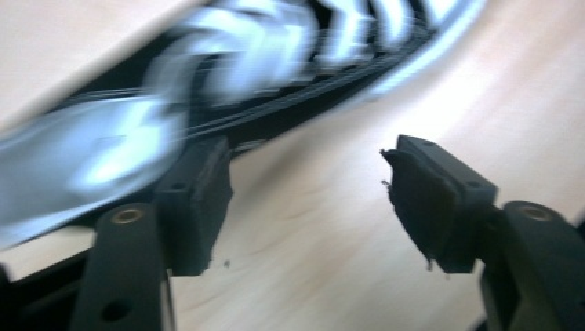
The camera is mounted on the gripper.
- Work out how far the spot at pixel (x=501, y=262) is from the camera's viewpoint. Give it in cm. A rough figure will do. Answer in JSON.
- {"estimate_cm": 7}
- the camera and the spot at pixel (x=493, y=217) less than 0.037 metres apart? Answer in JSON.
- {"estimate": false}
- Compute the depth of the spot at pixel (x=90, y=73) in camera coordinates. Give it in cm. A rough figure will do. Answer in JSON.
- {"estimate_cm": 18}
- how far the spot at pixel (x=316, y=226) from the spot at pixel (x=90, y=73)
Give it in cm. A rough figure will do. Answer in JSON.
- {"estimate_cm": 16}
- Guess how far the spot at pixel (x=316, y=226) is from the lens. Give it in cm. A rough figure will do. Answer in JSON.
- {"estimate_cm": 18}
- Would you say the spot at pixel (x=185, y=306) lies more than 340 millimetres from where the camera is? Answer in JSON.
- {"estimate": false}
